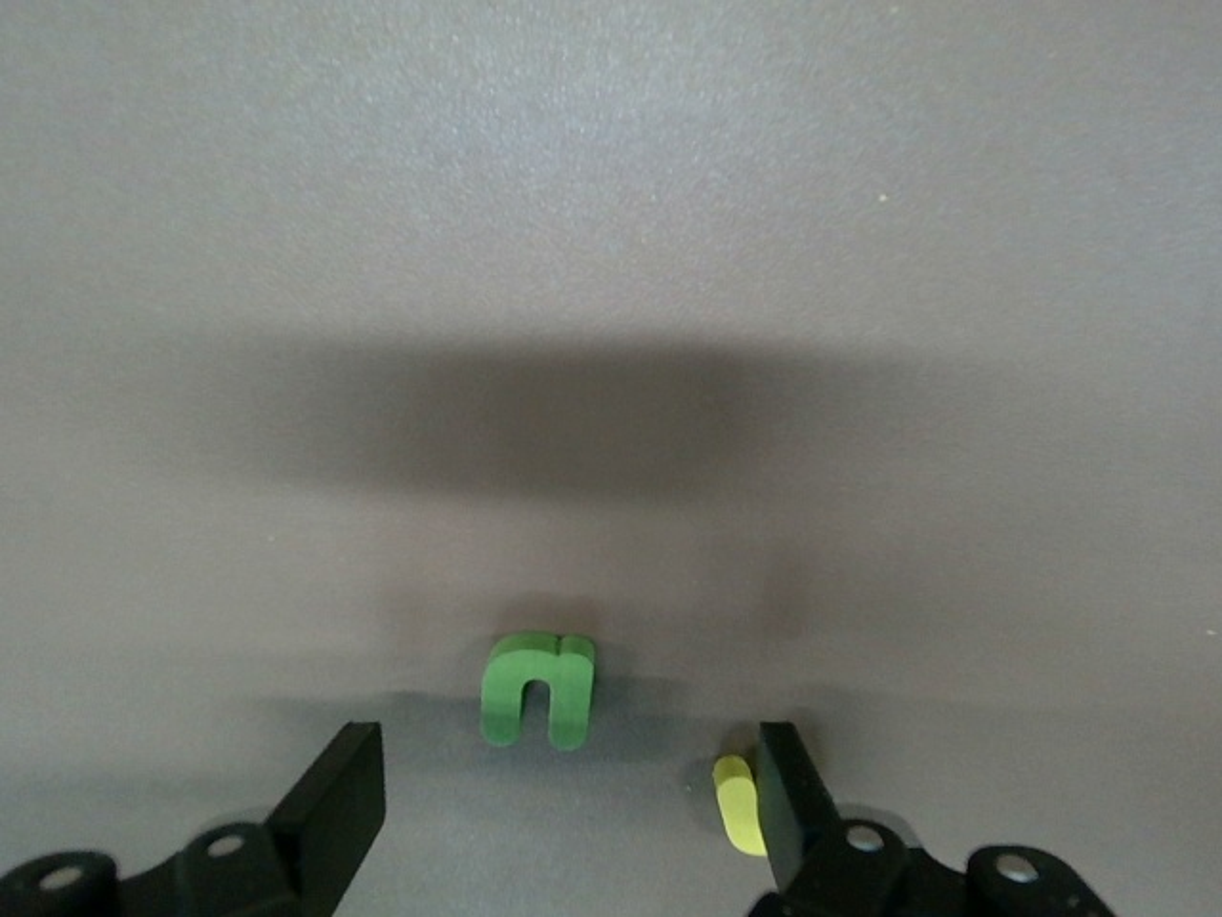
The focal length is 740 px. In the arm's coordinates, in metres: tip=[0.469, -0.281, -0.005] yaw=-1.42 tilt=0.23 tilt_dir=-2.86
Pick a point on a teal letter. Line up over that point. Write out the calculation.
Teal letter: pixel (524, 658)
Where the gripper would land: (570, 740)
Gap right in the image ~ -0.008 m
Gap up in the image ~ 0.025 m
Image right, in the arm's axes = (cos(yaw), sin(yaw)) = (cos(-1.42), sin(-1.42)) = (0.150, -0.989)
Image up, in the arm's axes = (-sin(yaw), cos(yaw)) = (0.989, 0.150)
Move = gap right * image right + gap up * image up = -0.008 * (0.150, -0.989) + 0.025 * (0.989, 0.150) = (0.024, 0.012) m
Goal = tip + move = (0.469, -0.281) + (0.024, 0.012) = (0.493, -0.269) m
Length of the move = sqrt(0.024**2 + 0.012**2) = 0.027 m
Lined up already (within 0.02 m)? 0.027 >= 0.02, so no
